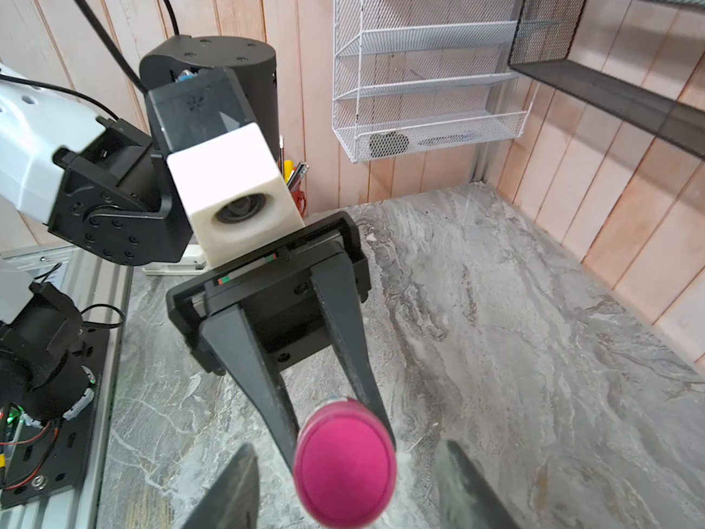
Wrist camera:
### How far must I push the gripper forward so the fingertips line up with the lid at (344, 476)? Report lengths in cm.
approximately 0.8 cm

